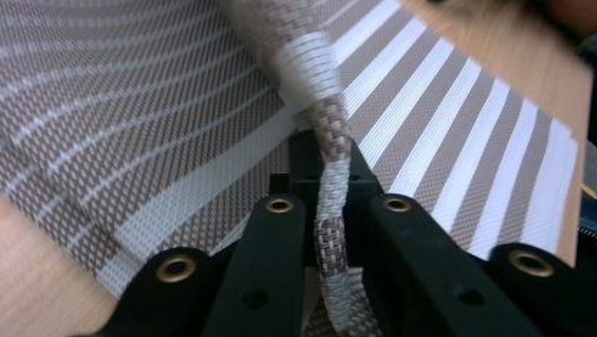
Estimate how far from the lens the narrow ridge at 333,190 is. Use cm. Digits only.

8.4

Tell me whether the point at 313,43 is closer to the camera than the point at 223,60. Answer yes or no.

yes

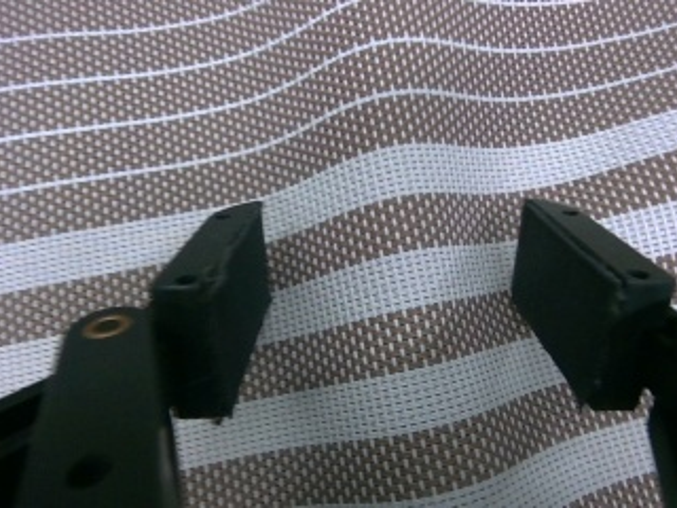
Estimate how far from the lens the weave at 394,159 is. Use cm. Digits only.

11.8

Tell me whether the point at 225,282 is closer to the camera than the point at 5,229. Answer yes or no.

yes

